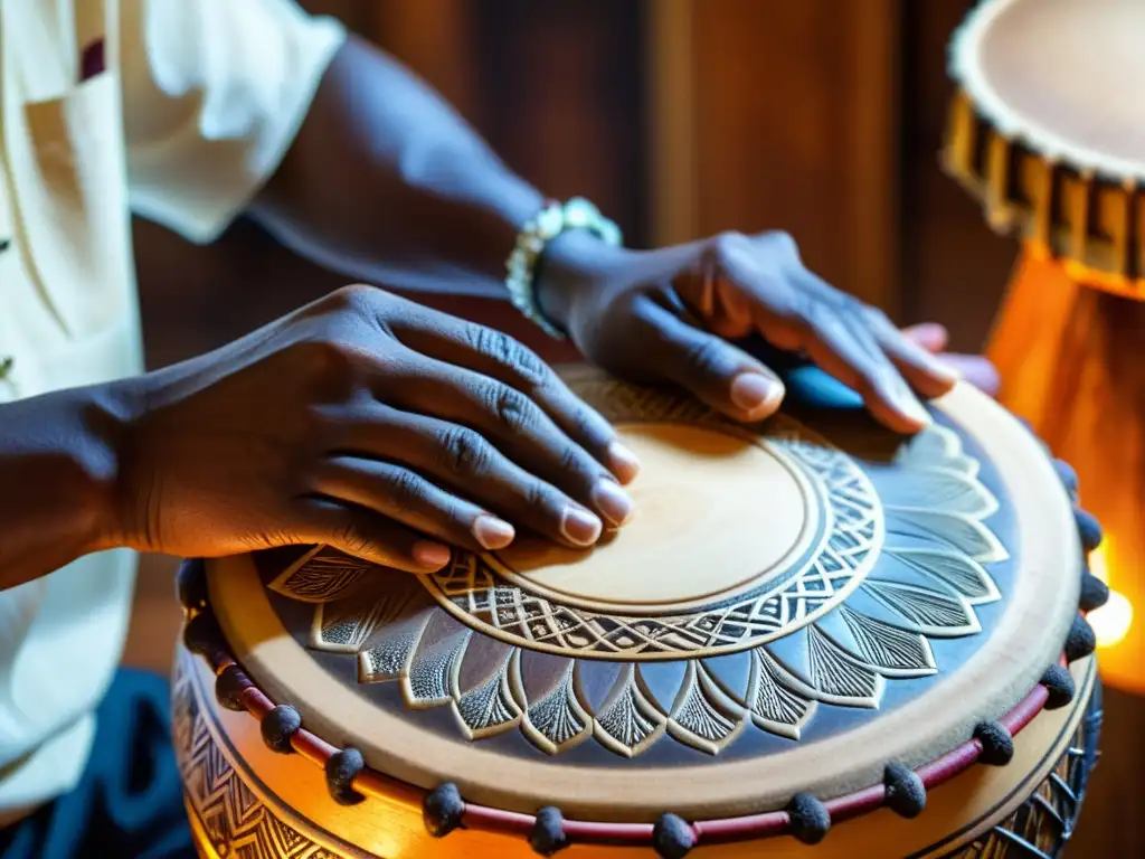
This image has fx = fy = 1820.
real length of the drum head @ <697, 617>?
approximately 29.5 cm
